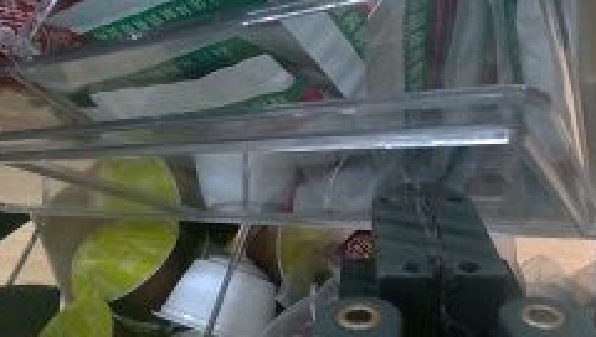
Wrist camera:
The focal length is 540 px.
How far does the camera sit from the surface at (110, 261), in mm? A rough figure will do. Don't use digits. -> Two hundred forty-eight millimetres
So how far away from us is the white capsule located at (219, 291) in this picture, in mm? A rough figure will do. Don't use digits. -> Two hundred millimetres
